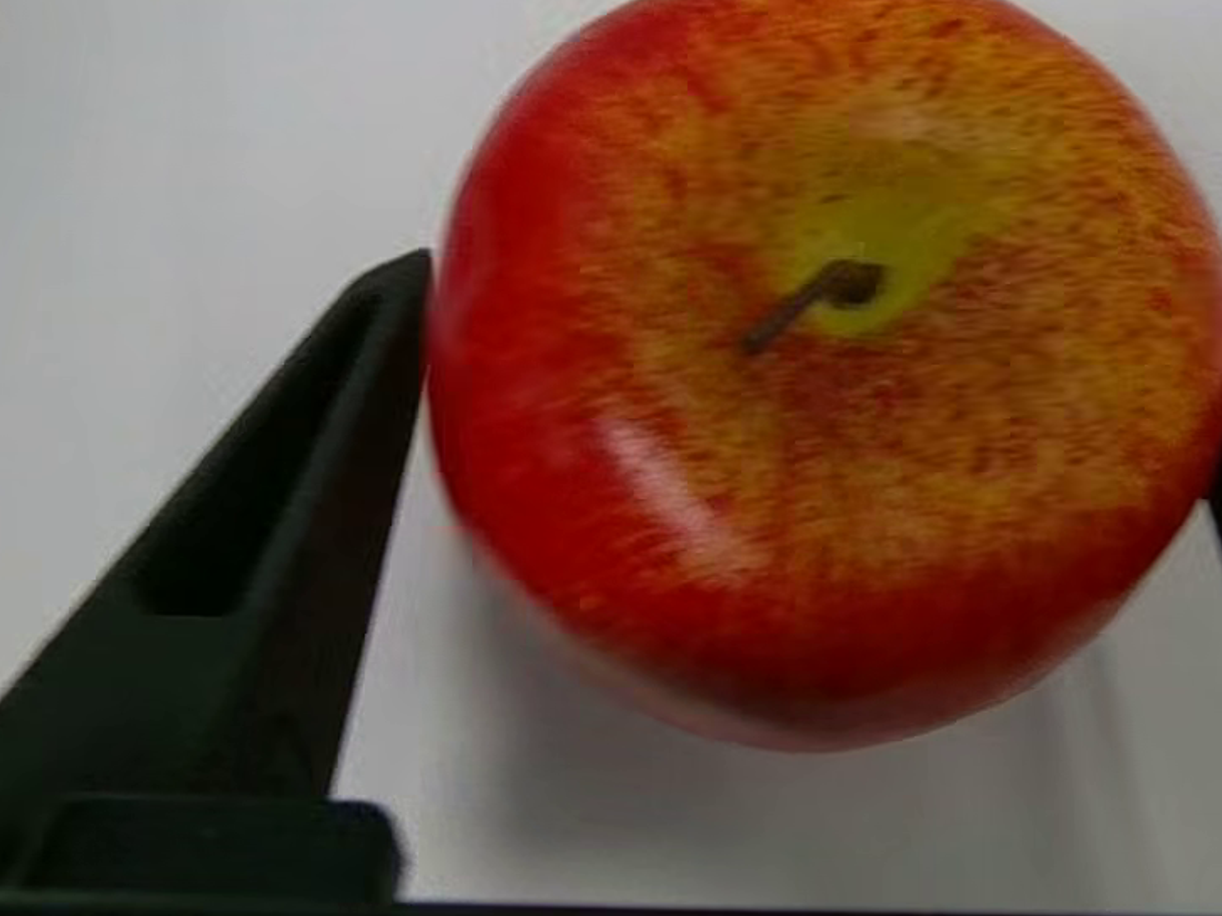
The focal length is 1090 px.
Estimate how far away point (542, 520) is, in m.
0.087
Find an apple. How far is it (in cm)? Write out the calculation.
Pixel: (832, 330)
Endpoints: (539, 616), (1105, 70)
Apparent size = √((1105 − 539)² + (616 − 70)²) = 786 px
Physical size ≈ 7.1 cm
Distance from the camera = focal length × physical size / apparent size = 1090 × 7.1 / 786 = 9.8 cm
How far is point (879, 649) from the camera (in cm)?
8.4
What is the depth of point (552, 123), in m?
0.095
